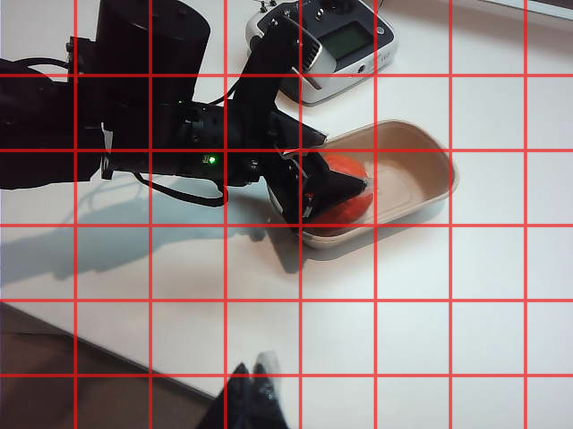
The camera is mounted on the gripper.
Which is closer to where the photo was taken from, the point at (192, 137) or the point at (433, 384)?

The point at (192, 137).

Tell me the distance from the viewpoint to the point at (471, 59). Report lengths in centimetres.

58.1 centimetres.

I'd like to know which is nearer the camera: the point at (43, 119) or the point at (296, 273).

The point at (43, 119).

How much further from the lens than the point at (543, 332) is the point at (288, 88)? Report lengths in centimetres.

14.6 centimetres.

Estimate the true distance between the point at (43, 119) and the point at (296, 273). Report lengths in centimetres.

24.5 centimetres.

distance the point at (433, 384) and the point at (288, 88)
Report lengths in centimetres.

36.9 centimetres.

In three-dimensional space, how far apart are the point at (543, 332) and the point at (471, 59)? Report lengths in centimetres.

39.0 centimetres.

